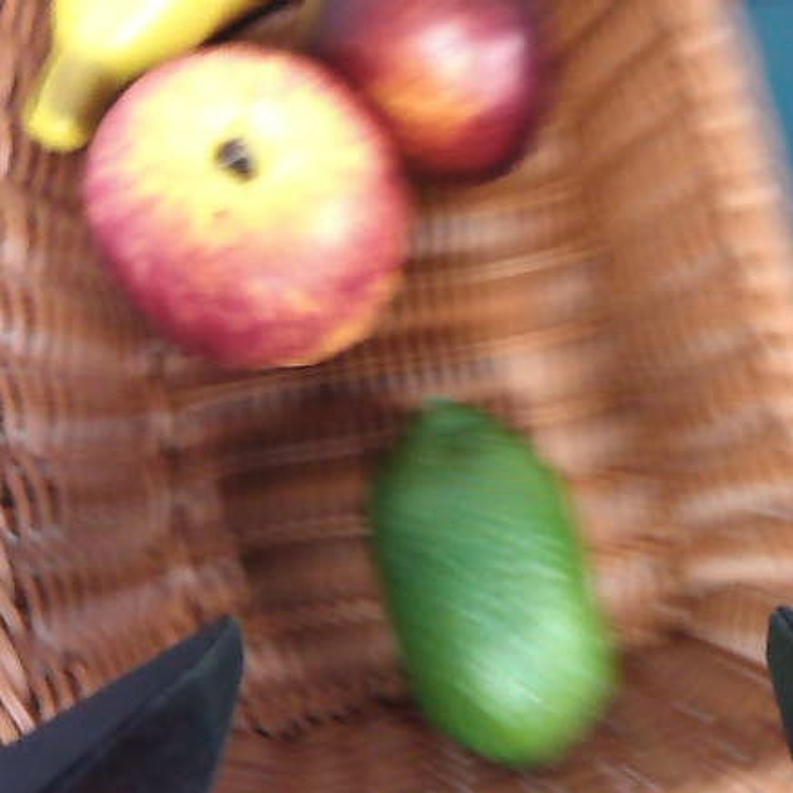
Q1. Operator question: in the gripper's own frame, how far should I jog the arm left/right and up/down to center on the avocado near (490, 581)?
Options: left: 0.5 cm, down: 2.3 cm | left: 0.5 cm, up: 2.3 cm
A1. left: 0.5 cm, down: 2.3 cm

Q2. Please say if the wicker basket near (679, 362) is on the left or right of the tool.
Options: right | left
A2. right

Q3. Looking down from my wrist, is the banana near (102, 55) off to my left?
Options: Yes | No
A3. Yes

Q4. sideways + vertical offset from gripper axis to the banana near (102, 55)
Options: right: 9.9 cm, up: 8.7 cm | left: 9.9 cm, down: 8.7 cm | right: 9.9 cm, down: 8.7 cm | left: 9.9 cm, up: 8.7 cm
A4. left: 9.9 cm, up: 8.7 cm

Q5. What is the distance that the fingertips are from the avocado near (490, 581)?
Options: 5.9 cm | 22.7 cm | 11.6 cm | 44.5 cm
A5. 5.9 cm

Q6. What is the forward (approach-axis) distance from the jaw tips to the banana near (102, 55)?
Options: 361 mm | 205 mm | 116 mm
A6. 116 mm

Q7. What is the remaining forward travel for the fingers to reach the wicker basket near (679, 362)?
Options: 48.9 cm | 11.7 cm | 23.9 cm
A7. 11.7 cm

